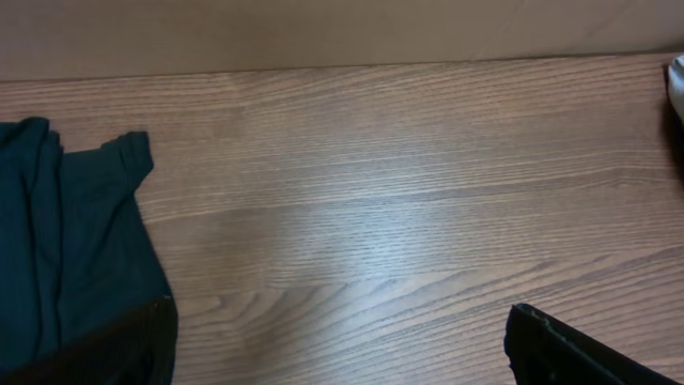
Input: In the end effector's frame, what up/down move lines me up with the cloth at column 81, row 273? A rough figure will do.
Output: The gripper should go 15 cm down.
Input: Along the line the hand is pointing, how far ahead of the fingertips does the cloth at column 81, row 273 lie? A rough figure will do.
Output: It's 20 cm.
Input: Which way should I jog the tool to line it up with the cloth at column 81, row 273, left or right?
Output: From what I can see, left.
